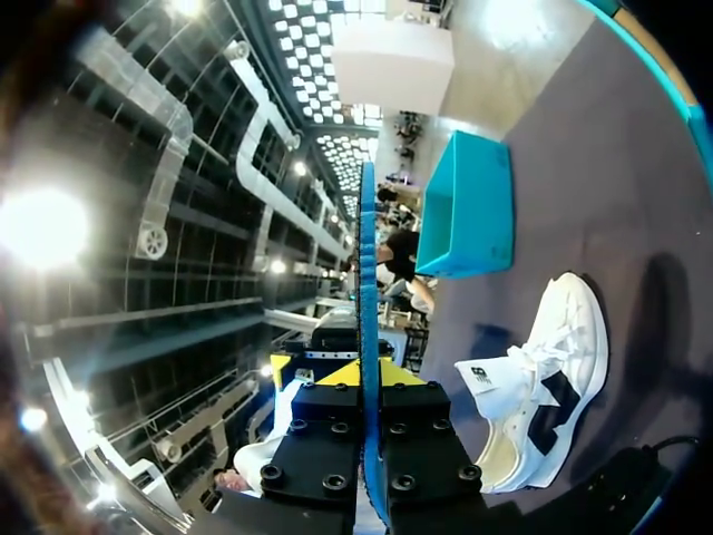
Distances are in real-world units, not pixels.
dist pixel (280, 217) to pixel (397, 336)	17.9 ft.
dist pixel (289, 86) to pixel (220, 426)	32.2 ft.
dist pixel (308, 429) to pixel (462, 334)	2.0 ft.
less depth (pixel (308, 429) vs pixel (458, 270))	Pixel (308, 429).
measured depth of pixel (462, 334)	2.0 ft.
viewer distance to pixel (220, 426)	14.7 ft.
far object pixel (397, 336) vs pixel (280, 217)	Pixel (280, 217).
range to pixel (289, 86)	15.8 ft.
